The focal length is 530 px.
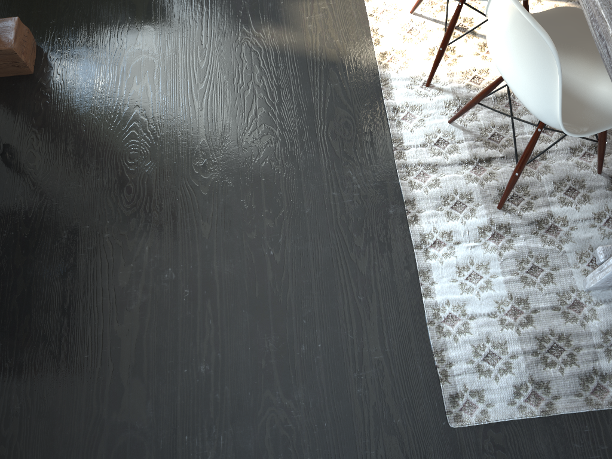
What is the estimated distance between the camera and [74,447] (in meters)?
1.62

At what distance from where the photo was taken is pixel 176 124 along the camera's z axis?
2.09 m

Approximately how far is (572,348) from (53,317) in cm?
169

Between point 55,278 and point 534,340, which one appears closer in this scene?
point 534,340

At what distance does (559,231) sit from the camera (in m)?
1.79

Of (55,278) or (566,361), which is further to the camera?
(55,278)

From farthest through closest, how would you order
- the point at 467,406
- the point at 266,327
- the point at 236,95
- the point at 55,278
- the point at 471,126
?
1. the point at 236,95
2. the point at 471,126
3. the point at 55,278
4. the point at 266,327
5. the point at 467,406

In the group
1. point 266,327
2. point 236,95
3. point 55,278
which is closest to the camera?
point 266,327

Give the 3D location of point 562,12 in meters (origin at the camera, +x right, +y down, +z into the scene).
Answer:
(0.79, -0.67, 1.64)

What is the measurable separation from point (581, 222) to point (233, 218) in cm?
120

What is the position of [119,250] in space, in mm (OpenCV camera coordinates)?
(-661, 73, 1881)

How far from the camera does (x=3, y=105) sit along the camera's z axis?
218 centimetres

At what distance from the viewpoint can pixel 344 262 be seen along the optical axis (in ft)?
5.93

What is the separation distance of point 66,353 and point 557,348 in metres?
1.57

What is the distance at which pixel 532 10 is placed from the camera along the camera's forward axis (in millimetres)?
2198

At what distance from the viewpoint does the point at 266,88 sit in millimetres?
2129

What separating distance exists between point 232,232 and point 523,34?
1.10 metres

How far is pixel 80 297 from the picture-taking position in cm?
182

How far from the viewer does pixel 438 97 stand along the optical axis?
2052 millimetres

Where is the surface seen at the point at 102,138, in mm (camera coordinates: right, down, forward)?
(-799, -358, 2081)

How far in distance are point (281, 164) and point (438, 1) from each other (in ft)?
3.34

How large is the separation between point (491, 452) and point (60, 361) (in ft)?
4.51

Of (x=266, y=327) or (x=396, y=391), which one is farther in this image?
(x=266, y=327)
